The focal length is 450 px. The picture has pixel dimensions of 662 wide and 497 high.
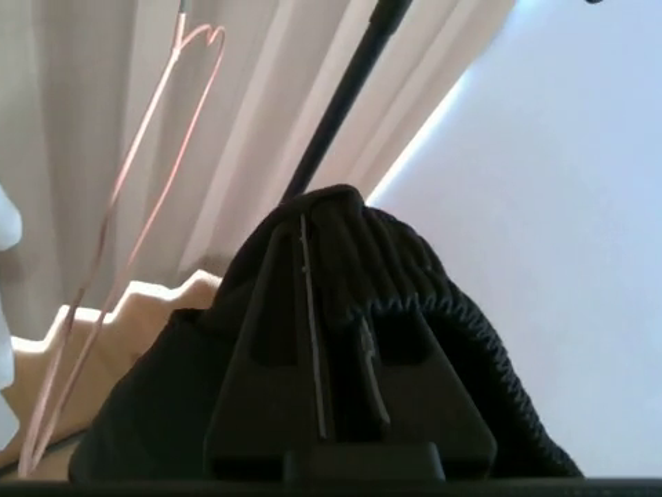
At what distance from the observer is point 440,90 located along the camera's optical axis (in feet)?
4.455

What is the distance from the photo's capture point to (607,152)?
1177 mm

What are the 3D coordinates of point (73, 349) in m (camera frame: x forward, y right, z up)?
(1.144, -0.688, -0.272)

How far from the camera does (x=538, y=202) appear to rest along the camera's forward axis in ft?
4.338

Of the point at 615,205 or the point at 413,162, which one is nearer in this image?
the point at 615,205

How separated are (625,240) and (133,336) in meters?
1.325

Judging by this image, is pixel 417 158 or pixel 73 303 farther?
pixel 417 158

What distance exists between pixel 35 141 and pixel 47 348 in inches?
26.36

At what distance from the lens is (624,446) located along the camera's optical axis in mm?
1338

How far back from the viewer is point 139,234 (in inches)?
41.81

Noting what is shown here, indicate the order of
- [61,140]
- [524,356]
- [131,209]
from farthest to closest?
[524,356], [131,209], [61,140]

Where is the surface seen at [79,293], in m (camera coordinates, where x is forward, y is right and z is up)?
(1.116, -0.655, -0.117)

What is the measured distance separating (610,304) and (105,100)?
1.296 m

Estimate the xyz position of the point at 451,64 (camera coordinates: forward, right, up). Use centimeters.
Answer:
(127.9, 32.7, 50.7)

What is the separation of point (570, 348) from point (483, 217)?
45.0 centimetres

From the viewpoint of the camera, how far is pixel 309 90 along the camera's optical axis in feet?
3.240

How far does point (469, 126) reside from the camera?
1.400m

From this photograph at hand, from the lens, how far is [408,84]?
4.023 feet

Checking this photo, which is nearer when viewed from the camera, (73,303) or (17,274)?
(17,274)

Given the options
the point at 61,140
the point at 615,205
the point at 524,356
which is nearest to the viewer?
the point at 61,140

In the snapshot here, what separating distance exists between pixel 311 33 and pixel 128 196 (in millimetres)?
500

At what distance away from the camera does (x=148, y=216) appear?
103.0 centimetres

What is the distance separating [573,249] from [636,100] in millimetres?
392
